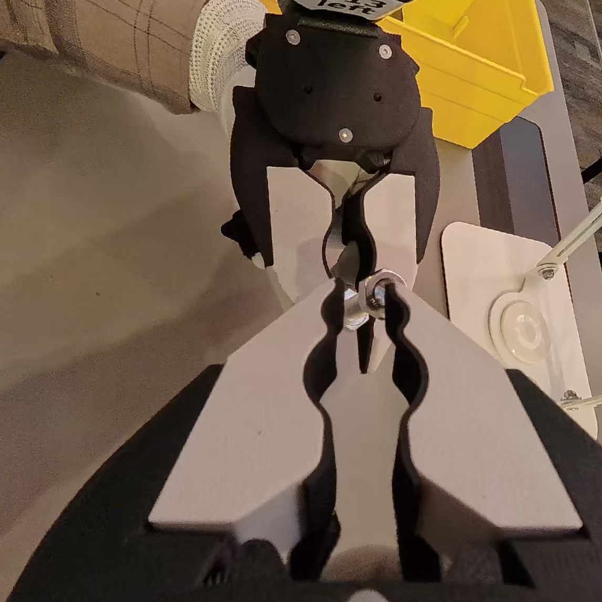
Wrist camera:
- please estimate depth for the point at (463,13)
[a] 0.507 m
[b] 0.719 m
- a
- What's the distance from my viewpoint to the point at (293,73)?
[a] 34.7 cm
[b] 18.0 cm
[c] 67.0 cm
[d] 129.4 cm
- b
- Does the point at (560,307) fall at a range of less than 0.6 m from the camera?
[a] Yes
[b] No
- a
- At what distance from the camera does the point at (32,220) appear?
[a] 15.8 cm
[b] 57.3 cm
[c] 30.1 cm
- c
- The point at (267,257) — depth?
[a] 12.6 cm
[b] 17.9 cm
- b
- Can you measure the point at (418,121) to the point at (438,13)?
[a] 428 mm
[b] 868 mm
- a
